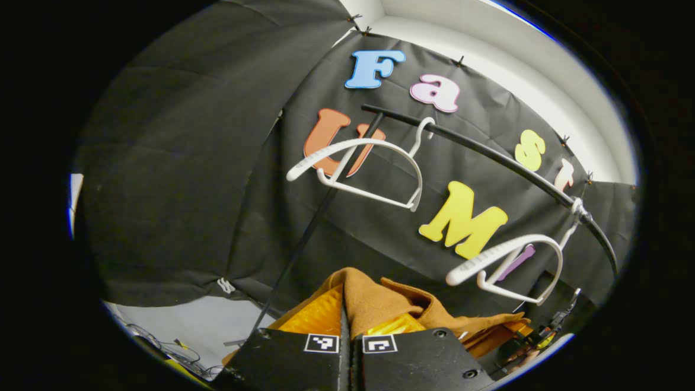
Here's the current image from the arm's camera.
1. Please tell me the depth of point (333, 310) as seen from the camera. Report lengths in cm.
About 9.5 cm.
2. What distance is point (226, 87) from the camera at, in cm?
It's about 47.5 cm away.
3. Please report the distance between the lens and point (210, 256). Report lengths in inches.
Close to 29.9 in.
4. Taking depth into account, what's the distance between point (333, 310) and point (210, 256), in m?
They're about 1.014 m apart.
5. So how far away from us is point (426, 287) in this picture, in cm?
Roughly 68.8 cm.
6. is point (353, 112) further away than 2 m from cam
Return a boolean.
False
